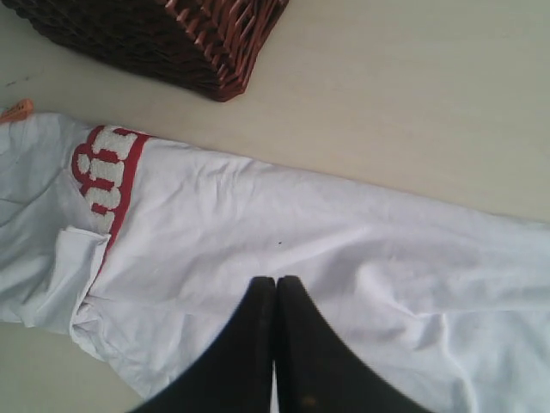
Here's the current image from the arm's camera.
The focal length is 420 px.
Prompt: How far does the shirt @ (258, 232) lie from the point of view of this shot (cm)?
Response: 34.4 centimetres

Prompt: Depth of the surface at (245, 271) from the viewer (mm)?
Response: 336 millimetres

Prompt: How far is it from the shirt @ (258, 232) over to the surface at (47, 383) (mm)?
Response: 232 millimetres

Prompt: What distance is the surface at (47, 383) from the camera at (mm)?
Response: 375 millimetres

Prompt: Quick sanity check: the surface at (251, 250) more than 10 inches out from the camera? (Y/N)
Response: Y

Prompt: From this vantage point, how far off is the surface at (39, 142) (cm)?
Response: 47.1 centimetres

